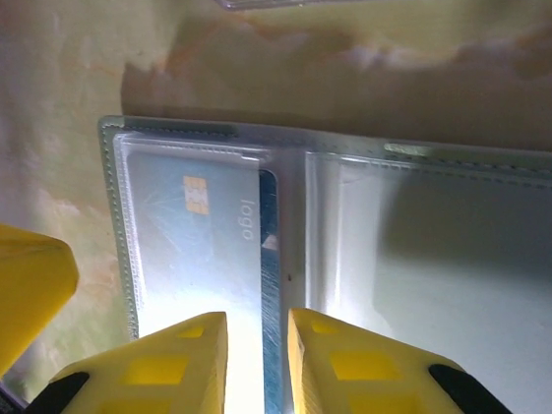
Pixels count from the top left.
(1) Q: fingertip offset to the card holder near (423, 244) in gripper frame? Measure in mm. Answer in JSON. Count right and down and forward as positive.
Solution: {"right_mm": 36, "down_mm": -24, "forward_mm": 0}
